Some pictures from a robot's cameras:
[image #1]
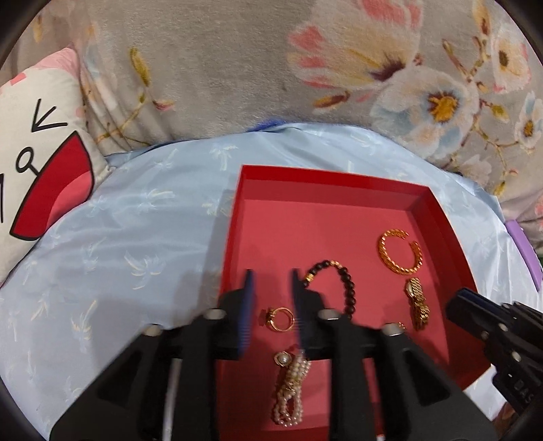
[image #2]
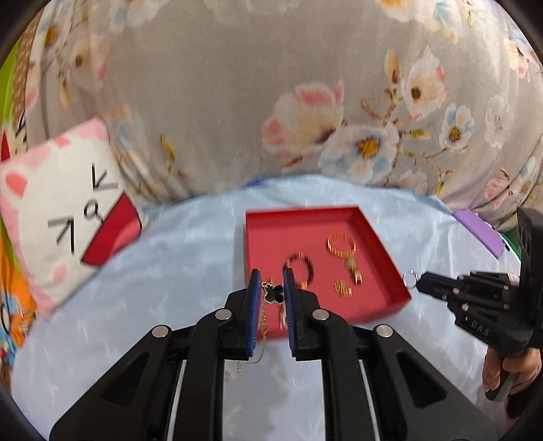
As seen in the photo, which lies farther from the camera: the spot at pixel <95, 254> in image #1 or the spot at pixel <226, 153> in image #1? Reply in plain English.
My answer is the spot at pixel <226, 153> in image #1.
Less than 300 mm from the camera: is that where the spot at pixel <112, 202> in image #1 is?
Yep
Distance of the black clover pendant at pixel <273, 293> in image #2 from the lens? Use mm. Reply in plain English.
Roughly 119 mm from the viewpoint.
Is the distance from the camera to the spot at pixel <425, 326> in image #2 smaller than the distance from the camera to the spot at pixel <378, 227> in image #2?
Yep
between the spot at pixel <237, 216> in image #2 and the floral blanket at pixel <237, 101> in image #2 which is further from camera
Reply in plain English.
My answer is the spot at pixel <237, 216> in image #2.
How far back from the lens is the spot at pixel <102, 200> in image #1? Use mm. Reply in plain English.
That's 204 mm.
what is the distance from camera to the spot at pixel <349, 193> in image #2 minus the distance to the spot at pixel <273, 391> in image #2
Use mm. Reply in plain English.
Estimated 295 mm.
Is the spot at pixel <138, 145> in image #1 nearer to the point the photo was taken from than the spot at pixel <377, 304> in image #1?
Nope
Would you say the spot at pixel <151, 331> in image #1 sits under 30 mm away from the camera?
Nope
